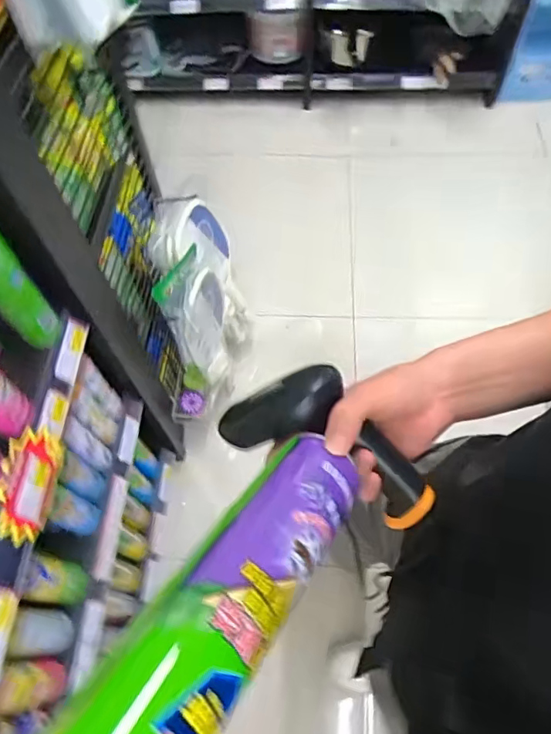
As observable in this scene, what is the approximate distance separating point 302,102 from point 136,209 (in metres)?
1.30

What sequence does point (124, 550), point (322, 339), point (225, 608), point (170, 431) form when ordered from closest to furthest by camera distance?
1. point (225, 608)
2. point (124, 550)
3. point (170, 431)
4. point (322, 339)

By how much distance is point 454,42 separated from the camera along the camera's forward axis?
1.90 meters

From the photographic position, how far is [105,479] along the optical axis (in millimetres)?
974

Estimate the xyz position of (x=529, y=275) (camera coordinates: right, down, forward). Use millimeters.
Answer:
(1060, -382, 2096)

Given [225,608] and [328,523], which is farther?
[328,523]

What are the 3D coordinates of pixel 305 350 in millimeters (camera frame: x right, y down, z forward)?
(103, -57, 1735)

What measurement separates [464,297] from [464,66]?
0.92m

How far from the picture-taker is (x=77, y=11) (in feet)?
1.94

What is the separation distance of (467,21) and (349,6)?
0.43m

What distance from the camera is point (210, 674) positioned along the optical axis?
0.748 ft

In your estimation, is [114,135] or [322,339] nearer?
[114,135]

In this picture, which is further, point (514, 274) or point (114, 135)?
point (514, 274)

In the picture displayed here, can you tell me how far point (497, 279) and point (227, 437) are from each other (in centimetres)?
201.2

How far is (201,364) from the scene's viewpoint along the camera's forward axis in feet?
4.02

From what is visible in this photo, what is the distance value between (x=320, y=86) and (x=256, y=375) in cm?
125.6

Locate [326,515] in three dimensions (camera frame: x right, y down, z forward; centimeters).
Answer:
(3.2, 9.3, 31.4)

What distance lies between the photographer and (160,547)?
1.26 meters

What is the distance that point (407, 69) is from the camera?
200.0cm

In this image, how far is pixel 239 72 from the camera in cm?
203.6

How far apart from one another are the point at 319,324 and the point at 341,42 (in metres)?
1.14

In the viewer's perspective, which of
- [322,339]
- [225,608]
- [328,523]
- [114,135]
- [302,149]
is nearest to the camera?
[225,608]

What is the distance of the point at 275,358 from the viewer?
174.6 centimetres
